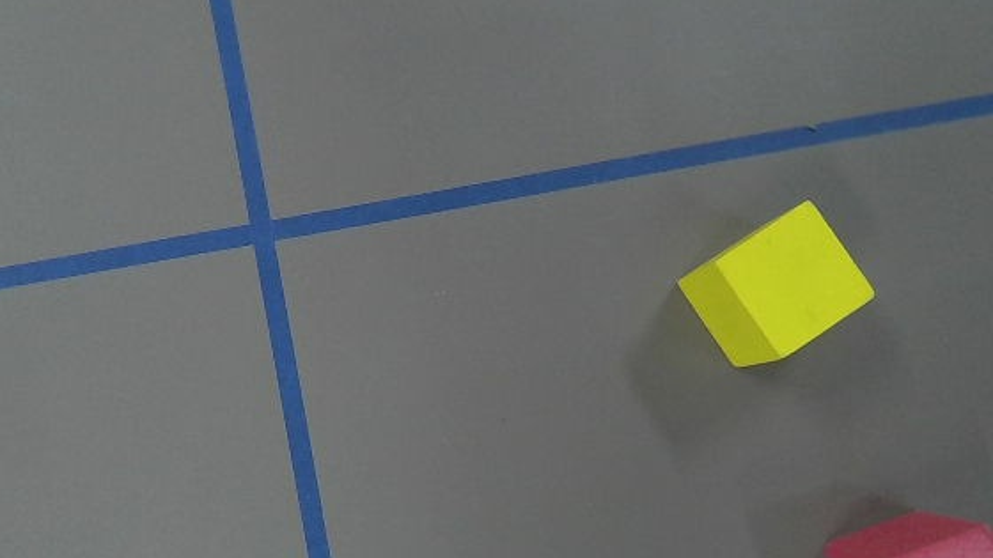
**If the photo were rotated 360 degrees, which side would the yellow block located at (786, 282) end up on, left or right?
A) right
B) left**
A)

**Would shoving the yellow block located at (786, 282) leftward bring it closer to the middle of the picture?
A) yes
B) no**
A)

